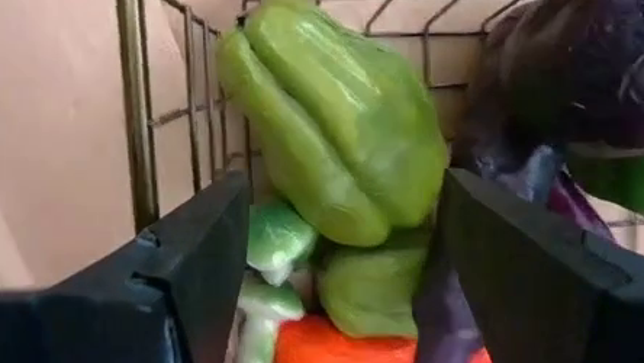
[request] What would it take, sideways and vertically, for the arm to point at the shiny purple eggplant located at (x=630, y=45)? (in cm) Digits only. Positive means right and down.
[reply] (8.6, -2.7)
[request] What is the depth gap between the gripper fingertips and the shiny purple eggplant located at (x=630, y=45), along the approach direction only? (in cm) Digits only.
[reply] 3.8
[request] What is the Euclidean distance from the gripper fingertips to the lumpy green pepper located at (x=332, y=116)? (in cm) Digits only.
[reply] 4.7
